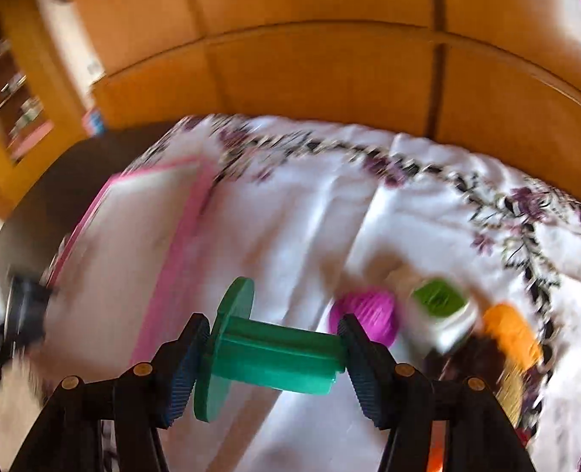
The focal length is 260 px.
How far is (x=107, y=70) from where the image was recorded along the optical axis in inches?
18.15

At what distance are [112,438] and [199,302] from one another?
157 mm

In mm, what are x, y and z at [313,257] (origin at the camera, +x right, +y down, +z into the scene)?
(21, 20, 234)

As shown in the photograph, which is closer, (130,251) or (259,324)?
(259,324)

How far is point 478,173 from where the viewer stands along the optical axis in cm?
27.3

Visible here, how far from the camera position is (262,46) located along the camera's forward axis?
34.9 cm

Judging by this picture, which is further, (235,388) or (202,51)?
(202,51)

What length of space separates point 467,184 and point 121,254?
1.404ft

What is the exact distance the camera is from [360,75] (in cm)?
34.0

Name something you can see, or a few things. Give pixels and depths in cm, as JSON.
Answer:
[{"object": "tray", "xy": [175, 249], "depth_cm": 22.2}, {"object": "flowered white tablecloth", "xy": [364, 189], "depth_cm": 27.8}, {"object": "magenta ball", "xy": [366, 317], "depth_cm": 16.1}, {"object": "green spool", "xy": [273, 355], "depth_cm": 9.1}]

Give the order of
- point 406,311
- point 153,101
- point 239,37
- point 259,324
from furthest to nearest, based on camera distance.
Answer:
1. point 153,101
2. point 239,37
3. point 406,311
4. point 259,324

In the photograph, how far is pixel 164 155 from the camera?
1.303ft

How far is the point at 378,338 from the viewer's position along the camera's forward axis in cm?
16.6

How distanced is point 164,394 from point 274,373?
0.04 metres

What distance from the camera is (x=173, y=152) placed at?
0.39 metres

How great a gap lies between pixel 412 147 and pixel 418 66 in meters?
0.13

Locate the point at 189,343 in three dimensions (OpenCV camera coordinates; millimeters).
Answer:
(-35, 38, 82)

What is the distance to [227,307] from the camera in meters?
0.10
